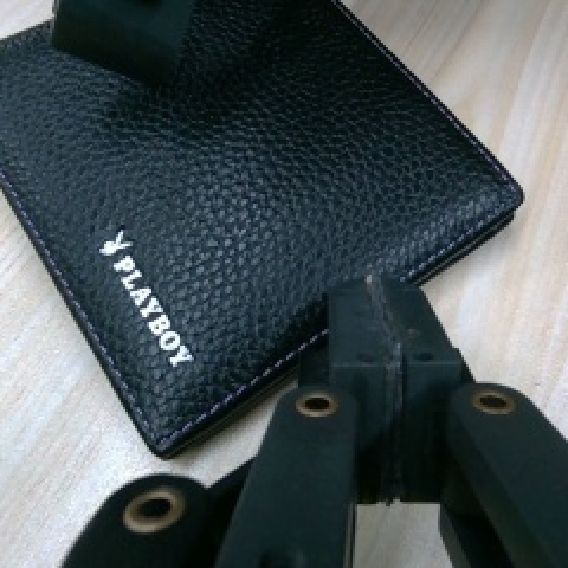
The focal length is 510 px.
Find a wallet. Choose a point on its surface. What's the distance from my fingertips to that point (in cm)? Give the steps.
Where the fingertips would meet: at (378, 313), depth ≈ 11.2 cm
Wallet: at (218, 192), depth ≈ 11.6 cm
Ahead = object depth − fingertip depth = 11.6 − 11.2 = 0.4 cm
Right of the fingertips ≈ -3.6 cm
Down from the fingertips ≈ -2.7 cm
Straight-line distance = √(ahead² + right² + down²) = √(0.4² + (-3.6)² + (-2.7)²) = 4.5 cm
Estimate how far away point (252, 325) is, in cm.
10.5
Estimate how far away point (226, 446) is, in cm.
10.5
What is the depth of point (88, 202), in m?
0.12
